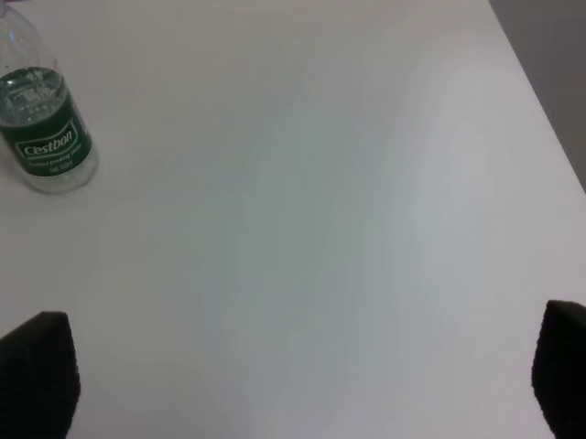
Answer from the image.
Give the sideways, vertical and forward/back distances from the fingertips to the bottle. (Unit: mm) Leave out the unit. Use signs: + is right and down and forward. [-124, -6, 185]
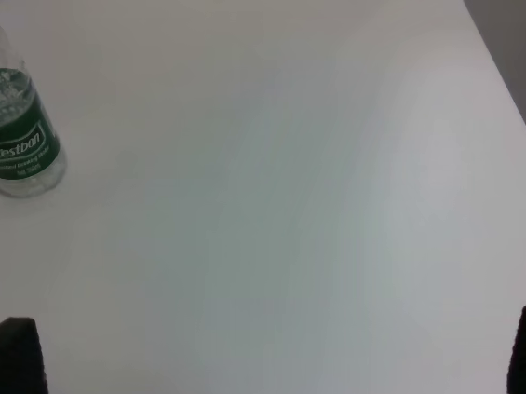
Give the sideways, vertical and forward/back distances from the fingertips to the bottle. (Unit: mm) Leave out the unit. Count right and down and forward as positive. [-124, -6, 185]
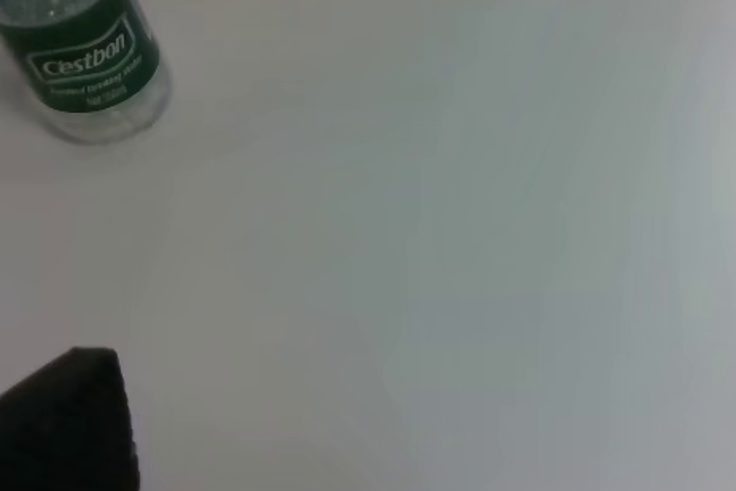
Give the sideways, vertical and forward/back distances from the fingertips to the bottle. (Unit: mm) Leave out the unit. Count right and down and forward as positive. [-124, -6, 185]
